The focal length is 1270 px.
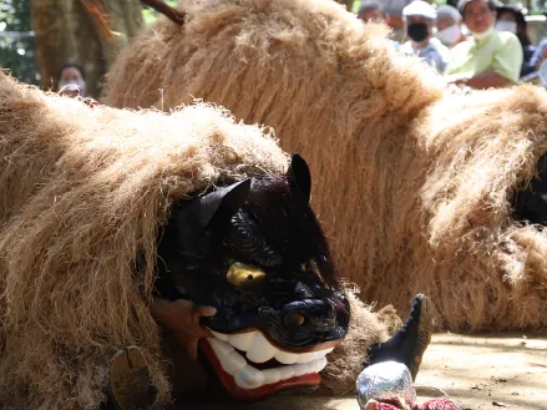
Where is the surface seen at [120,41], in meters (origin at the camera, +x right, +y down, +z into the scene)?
(-1.38, -1.47, 11.35)

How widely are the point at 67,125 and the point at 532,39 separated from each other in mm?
10828

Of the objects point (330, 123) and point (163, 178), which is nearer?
point (163, 178)

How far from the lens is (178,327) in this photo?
4362 millimetres

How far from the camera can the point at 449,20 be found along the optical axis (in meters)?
11.0

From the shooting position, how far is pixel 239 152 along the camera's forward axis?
15.0 ft

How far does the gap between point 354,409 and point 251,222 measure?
785mm

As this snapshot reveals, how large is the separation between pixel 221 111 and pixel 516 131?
1816 millimetres

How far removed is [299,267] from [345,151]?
2056mm

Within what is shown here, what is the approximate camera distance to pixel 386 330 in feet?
16.5

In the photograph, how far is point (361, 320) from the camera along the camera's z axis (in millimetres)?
4931

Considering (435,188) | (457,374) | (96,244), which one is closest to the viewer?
(96,244)

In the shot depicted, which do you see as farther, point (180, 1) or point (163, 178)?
point (180, 1)

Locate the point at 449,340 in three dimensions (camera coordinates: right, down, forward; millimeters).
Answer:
(822, 635, 5984)

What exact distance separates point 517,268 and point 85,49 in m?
7.68

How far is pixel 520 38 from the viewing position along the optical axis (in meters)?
11.3

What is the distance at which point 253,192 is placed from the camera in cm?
446

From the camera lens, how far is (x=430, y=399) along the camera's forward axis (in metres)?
4.48

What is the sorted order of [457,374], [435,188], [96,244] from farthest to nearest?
[435,188] → [457,374] → [96,244]

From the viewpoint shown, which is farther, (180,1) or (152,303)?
(180,1)

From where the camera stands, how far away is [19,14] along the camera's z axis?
53.4 feet

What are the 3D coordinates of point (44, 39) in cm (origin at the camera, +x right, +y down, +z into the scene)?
(-194, -140, 1064)

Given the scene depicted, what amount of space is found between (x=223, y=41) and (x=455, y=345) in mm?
1923
